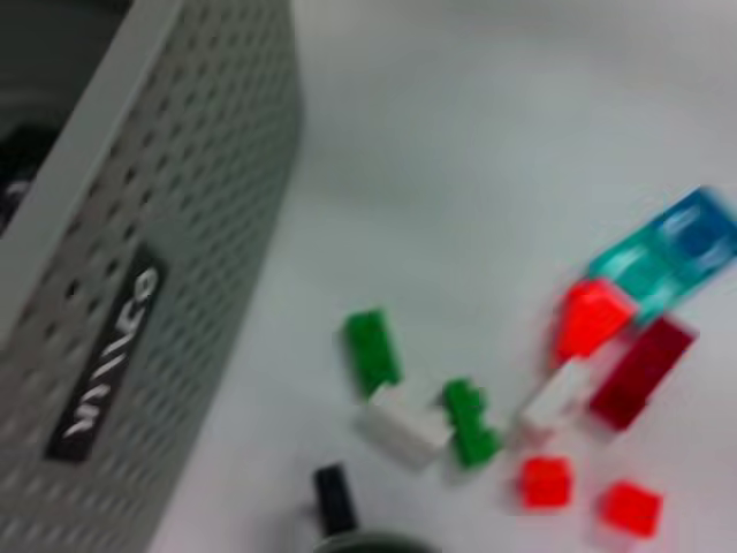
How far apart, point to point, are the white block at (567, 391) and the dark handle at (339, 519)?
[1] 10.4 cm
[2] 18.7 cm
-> [1]
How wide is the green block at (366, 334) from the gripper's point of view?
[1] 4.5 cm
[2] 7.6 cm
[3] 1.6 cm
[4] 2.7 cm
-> [3]
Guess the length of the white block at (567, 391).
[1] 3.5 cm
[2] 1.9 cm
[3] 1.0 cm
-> [1]
